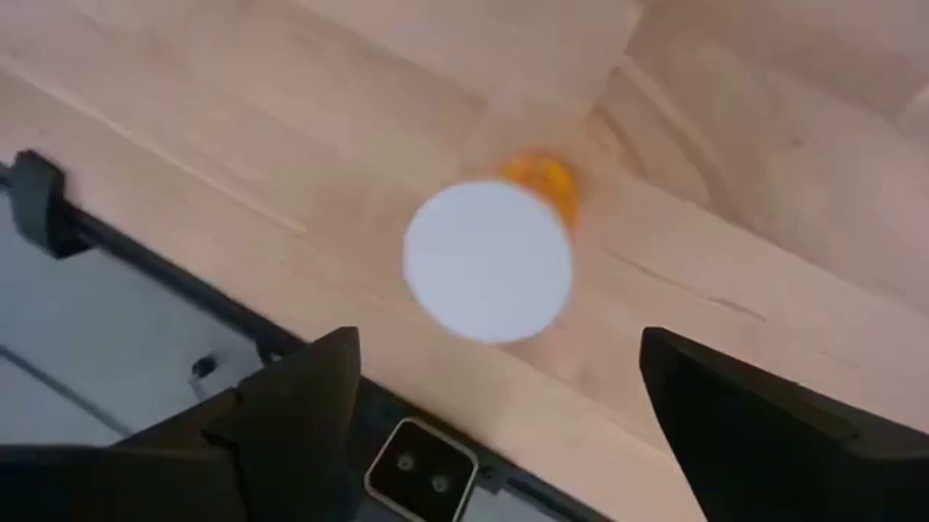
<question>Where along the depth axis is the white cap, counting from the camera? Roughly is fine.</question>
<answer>The white cap sits 12 centimeters from the camera.</answer>
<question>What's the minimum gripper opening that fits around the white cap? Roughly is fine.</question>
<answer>A gripper closing on the white cap needs an opening of about 4 centimeters.</answer>
